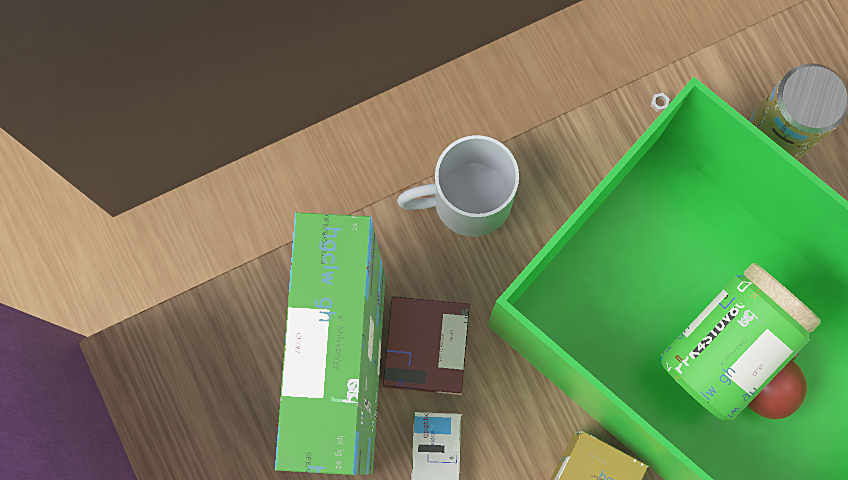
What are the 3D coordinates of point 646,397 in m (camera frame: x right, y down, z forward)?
(0.213, 0.150, 1.154)

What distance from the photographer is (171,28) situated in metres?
1.337

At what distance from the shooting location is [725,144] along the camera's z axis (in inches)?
43.03

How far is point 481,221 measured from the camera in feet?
3.662

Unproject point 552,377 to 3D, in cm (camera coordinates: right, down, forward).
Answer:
(12.0, 12.9, 113.1)

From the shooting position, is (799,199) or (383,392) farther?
(383,392)

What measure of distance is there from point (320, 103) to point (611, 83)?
46.0 cm

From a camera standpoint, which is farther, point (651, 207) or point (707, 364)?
point (651, 207)

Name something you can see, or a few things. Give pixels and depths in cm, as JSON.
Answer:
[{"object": "can", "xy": [802, 108], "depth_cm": 108.3}, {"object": "box", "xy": [331, 347], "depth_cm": 87.7}]

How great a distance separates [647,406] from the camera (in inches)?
45.37

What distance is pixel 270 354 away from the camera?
116.7 centimetres

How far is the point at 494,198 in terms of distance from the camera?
3.905ft

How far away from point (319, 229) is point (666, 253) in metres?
0.426

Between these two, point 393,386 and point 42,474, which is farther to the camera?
point 393,386

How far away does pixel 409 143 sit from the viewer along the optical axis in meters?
1.881

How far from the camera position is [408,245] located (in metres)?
1.186

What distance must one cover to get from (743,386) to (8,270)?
1216 mm

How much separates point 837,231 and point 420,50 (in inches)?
33.72
